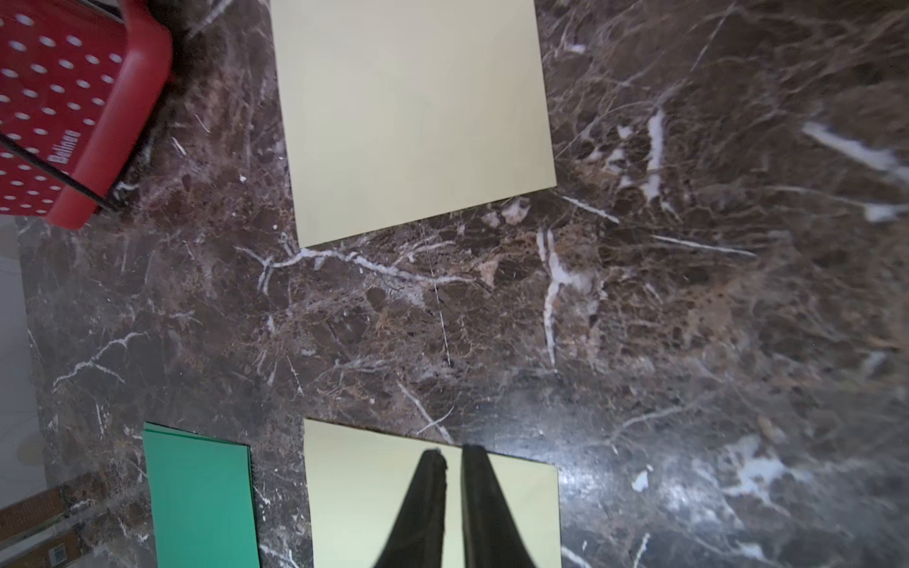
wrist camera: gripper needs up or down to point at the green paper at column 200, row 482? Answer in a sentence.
Head down to aim at the green paper at column 200, row 482.

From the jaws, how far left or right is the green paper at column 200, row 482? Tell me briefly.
Roughly 26.0 centimetres left.

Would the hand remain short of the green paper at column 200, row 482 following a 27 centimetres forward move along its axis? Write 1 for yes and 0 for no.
0

